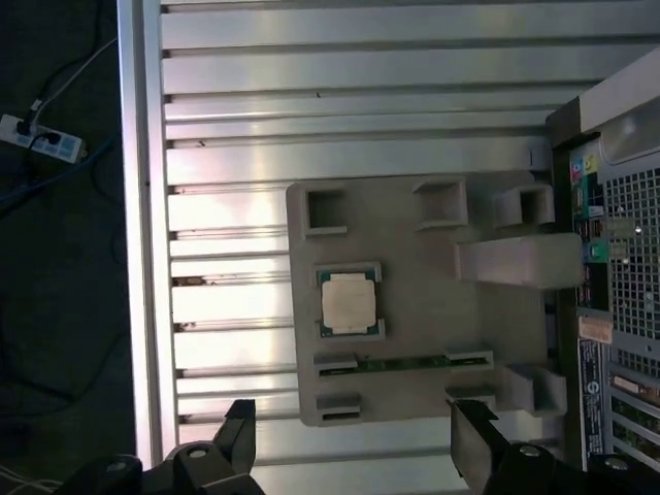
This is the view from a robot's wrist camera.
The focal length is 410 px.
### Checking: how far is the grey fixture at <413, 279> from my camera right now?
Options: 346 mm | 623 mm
346 mm

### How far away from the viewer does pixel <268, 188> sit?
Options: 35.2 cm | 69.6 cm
35.2 cm

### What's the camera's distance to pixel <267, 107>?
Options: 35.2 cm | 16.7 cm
35.2 cm

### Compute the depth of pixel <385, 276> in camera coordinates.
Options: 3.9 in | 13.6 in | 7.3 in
13.6 in

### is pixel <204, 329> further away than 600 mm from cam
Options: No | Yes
No

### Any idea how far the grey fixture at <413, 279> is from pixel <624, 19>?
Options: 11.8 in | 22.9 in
11.8 in

